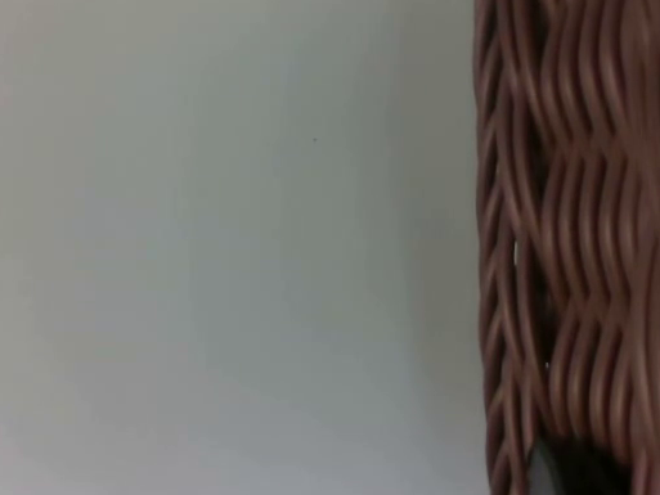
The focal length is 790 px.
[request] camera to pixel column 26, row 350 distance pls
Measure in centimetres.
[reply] Estimated at 24.8cm.
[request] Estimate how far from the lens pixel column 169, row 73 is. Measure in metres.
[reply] I'd estimate 0.274m.
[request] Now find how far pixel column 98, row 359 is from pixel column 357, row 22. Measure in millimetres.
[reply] Best guess: 158mm.
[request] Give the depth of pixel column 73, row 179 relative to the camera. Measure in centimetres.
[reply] 25.7cm, roughly.
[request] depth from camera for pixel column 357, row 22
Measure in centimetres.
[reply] It's roughly 30.6cm from the lens.
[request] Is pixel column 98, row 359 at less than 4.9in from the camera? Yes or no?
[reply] no
